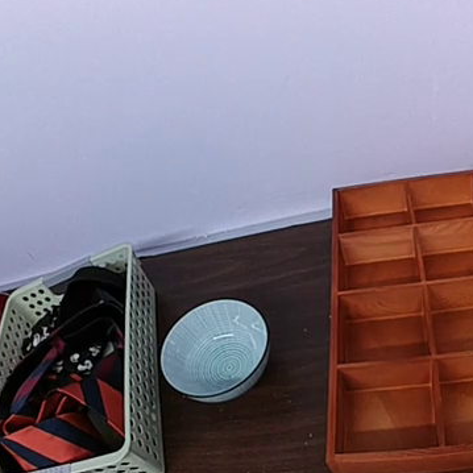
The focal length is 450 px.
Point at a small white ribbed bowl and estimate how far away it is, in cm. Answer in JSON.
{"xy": [215, 351], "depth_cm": 46.7}
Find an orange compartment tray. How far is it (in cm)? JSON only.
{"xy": [444, 385], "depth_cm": 38.6}
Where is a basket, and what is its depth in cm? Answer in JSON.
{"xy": [140, 460], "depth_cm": 36.5}
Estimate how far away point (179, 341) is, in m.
0.454
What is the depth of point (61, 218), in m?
0.641
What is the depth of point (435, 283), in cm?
40.8
